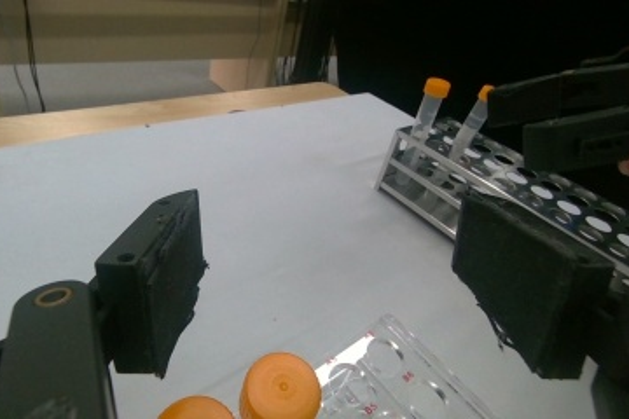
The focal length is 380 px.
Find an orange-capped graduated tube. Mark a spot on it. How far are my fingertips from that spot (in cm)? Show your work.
Where the fingertips would meet: pixel (323, 216), depth ~ 11.2 cm
Orange-capped graduated tube: pixel (280, 390), depth ~ 9.7 cm
Ahead = object depth - fingertip depth = 9.7 - 11.2 = -1.5 cm
Right of the fingertips ~ -1.2 cm
Down from the fingertips ~ 4.5 cm
Total distance = sqrt(ahead**2 + right**2 + down**2) = sqrt((-1.5)**2 + (-1.2)**2 + 4.5**2) = 4.9 cm
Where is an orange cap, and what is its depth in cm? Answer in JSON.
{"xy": [437, 84], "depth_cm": 34.0}
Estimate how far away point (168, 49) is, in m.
1.563
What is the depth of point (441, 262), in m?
0.340
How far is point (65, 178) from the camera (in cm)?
33.5
